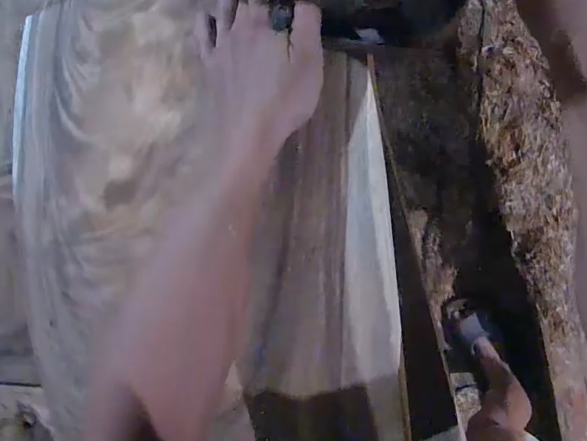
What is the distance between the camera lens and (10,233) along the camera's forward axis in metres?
0.475

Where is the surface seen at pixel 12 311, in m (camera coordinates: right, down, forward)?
(-0.369, 0.129, 0.500)

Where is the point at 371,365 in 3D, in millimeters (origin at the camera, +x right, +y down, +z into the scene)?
(55, 110, 327)

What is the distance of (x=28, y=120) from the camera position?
433 millimetres

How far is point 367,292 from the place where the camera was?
1.065ft

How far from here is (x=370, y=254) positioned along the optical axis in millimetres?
322

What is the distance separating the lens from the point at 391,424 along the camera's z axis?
1.051 feet

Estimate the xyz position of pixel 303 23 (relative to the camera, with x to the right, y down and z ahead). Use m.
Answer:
(0.004, -0.134, 0.290)

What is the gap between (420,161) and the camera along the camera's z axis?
1.110 meters

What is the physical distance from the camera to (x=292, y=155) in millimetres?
342

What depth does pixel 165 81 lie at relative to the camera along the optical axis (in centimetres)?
37.0

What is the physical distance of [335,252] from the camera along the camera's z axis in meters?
0.332
